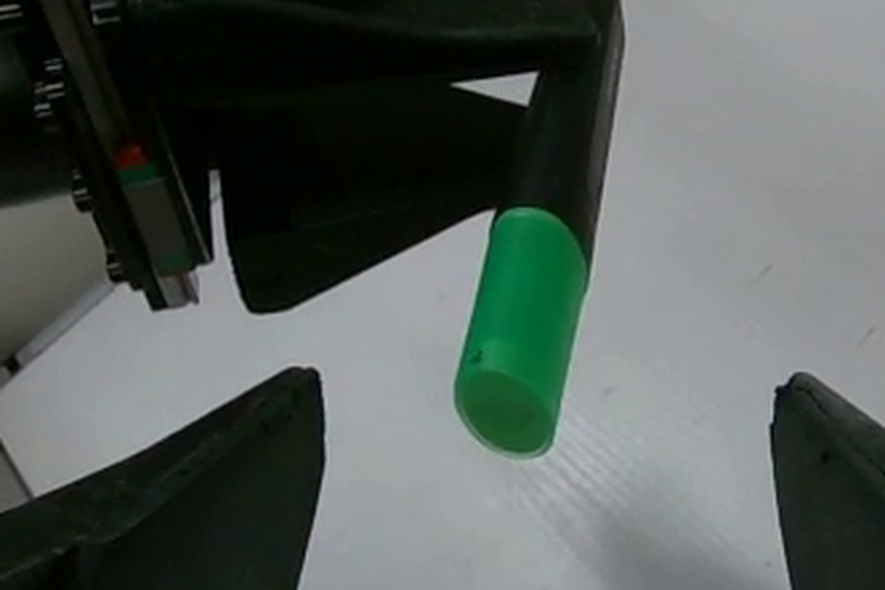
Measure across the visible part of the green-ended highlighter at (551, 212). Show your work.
Actual size ≈ 1.7 cm
Opposite edges: (502, 202), (596, 222)
Apparent size = √((596 − 502)² + (222 − 202)²) = 96 px
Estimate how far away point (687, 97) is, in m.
0.627
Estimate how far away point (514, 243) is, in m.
0.171
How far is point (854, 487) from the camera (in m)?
0.103
